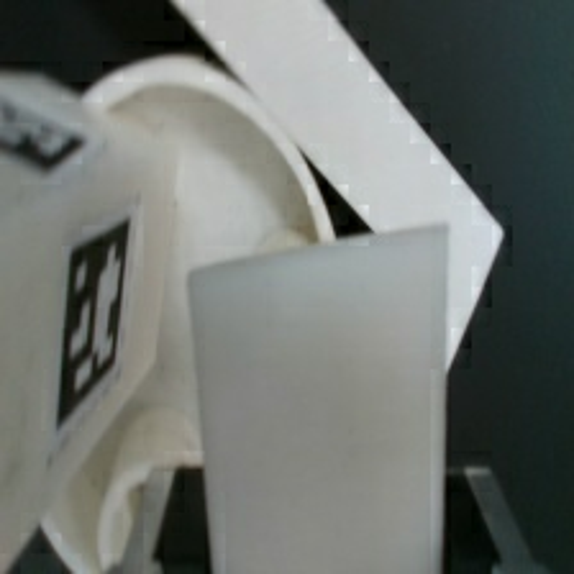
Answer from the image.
the seat at (193, 167) depth from viewpoint (centimeters): 13.1
the rail at (385, 129) depth from viewpoint (centimeters): 11.4
pixel (149, 29) depth from viewpoint (centimeters): 13.1
pixel (439, 157) depth from viewpoint (centimeters): 11.7
